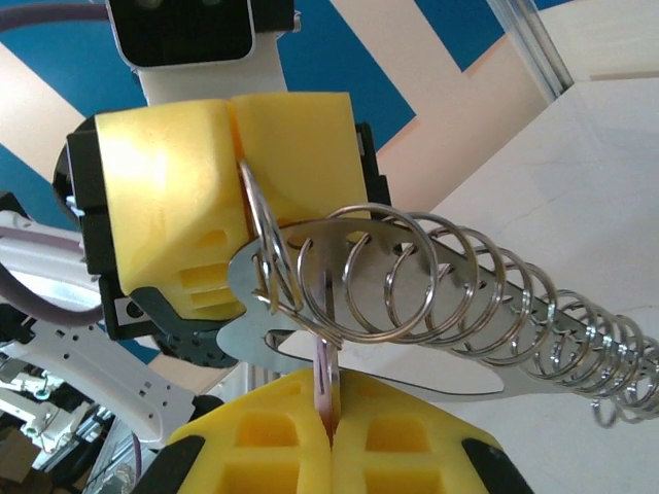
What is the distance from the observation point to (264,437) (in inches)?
2.85

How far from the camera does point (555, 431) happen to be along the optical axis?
1.068ft

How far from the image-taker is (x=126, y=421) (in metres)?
0.430

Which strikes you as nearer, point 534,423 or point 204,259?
point 204,259

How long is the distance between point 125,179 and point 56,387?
1431 mm

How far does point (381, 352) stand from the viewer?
545mm

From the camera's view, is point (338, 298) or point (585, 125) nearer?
point (338, 298)

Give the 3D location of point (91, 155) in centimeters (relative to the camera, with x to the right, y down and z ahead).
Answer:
(-7.2, -2.8, 12.2)

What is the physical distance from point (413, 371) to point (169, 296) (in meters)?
0.442

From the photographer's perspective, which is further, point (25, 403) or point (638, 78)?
point (25, 403)

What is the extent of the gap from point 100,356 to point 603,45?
2.620 feet

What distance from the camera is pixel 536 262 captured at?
464 millimetres

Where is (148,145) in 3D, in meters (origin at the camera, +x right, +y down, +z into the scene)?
(-0.028, -0.016, 0.063)

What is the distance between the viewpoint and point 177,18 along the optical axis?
4.91 inches

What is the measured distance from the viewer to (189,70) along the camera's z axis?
132 millimetres

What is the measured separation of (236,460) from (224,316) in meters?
0.044

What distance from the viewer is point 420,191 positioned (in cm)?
77.5

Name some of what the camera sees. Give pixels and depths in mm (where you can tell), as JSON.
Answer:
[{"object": "keyring", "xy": [264, 232]}, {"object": "key", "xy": [327, 383], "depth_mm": 74}]
